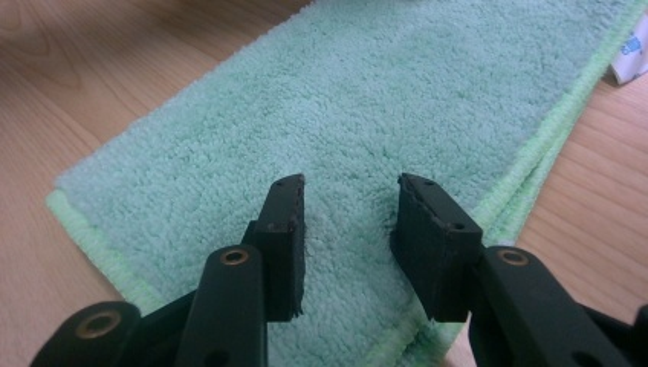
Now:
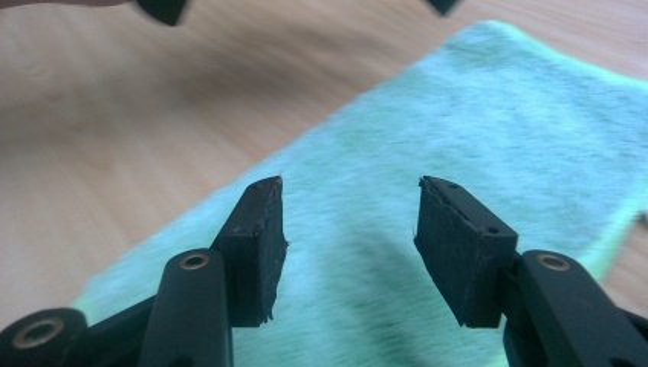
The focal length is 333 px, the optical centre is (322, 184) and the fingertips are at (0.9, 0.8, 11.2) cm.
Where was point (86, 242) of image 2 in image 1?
[62, 153]
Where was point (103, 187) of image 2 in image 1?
[75, 104]
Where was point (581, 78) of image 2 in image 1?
out of view
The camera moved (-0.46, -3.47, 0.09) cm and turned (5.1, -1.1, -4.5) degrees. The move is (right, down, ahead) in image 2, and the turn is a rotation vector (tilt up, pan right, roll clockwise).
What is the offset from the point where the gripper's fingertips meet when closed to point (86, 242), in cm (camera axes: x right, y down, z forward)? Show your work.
In image 1: (62, 153)
Lens distortion: small
With the camera's turn undone = (62, 153) rotated by (-5.1, 1.1, 4.5) degrees = (76, 163)
Disparity in y = 163 − 242 = -79 px
Pixels from centre = 163 − 184 = -21 px
Depth = (focal length × move down − pixels from centre × move ahead) ÷ disparity = (333 × (-3.47) − (-21) × 0.09) ÷ (-79) = (-1155.51 − (-1.89)) ÷ (-79) = -1153.62 ÷ (-79) = 14.6 cm
Right of the camera ≈ -10.5 cm
Down from the camera ≈ 2.6 cm
From the fingertips = (right, down, depth) − fingertips = (-10.5, 2.6, 14.6) − (0.9, 0.8, 11.2) = (-11.4, 1.8, 3.4) cm
Would closing now pinch that exact spot? no
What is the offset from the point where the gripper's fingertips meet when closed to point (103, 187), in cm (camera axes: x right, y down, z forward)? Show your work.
In image 1: (75, 104)
Lens distortion: small
With the camera's turn undone = (75, 104) rotated by (-5.1, 1.1, 4.5) degrees = (95, 117)
Disparity in y = 117 − 187 = -70 px
Pixels from centre = 117 − 184 = -67 px
Depth = (focal length × move down − pixels from centre × move ahead) ÷ disparity = (333 × (-3.47) − (-67) × 0.09) ÷ (-70) = (-1155.51 − (-6.03)) ÷ (-70) = -1149.48 ÷ (-70) = 16.4 cm
Right of the camera = (x − centre x) × depth ÷ focal length = (103 − 322) × 16.4 ÷ 333 = -10.8 cm
Down from the camera = (y − centre y) × depth ÷ focal length = (187 − 184) × 16.4 ÷ 333 = 0.1 cm
From the fingertips = (right, down, depth) − fingertips = (-10.8, 0.1, 16.4) − (0.9, 0.8, 11.2) = (-11.7, -0.7, 5.2) cm
Would closing now pinch that exact spot? no
